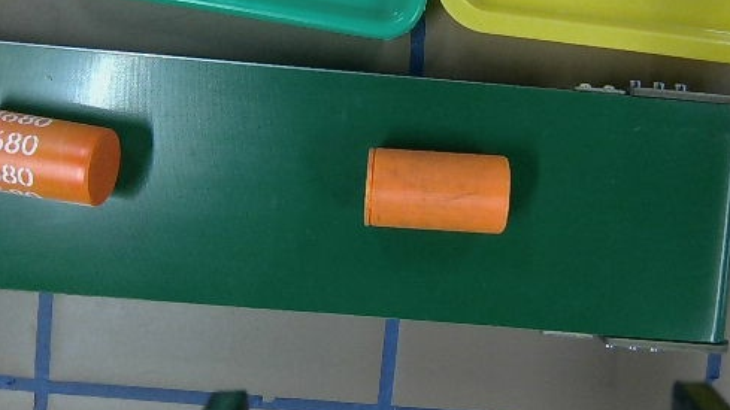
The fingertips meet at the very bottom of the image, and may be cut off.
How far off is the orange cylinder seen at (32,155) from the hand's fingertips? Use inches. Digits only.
12.8
